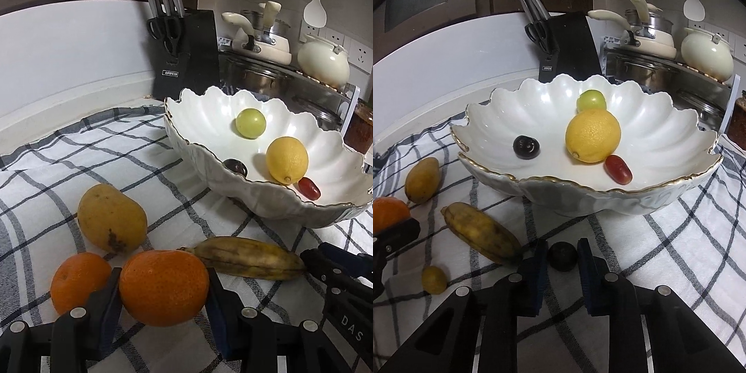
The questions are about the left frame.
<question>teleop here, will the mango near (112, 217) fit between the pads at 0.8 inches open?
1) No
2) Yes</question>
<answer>1)</answer>
